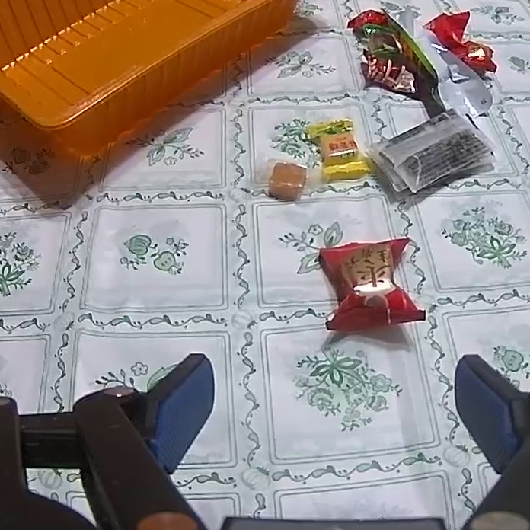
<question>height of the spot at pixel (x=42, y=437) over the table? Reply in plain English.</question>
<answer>It's 0.184 m up.</answer>
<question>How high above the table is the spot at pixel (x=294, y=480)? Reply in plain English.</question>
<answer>Its height is 0.000 m.</answer>
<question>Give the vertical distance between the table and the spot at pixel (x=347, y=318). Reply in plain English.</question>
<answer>It's 0.017 m up.</answer>
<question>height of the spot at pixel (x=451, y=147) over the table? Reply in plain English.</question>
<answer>Its height is 0.019 m.</answer>
